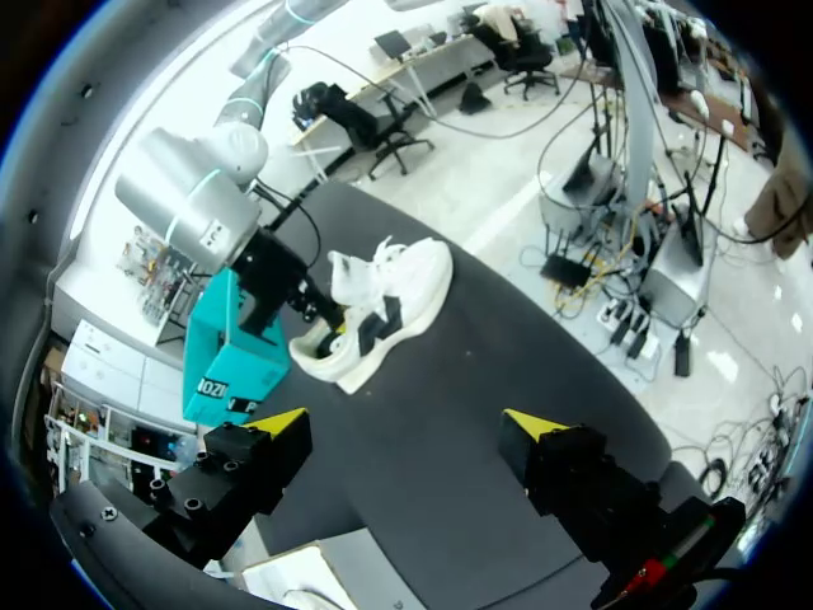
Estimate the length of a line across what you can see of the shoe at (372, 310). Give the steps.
Real span ≈ 23.7 cm
Endpoints: (339, 384), (401, 246)
Span in pixels = sqrt((401 - 339)^2 + (384 - 246)^2) = 151 px
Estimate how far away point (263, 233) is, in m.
0.25
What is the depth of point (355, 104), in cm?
159.7
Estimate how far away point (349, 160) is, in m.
2.88
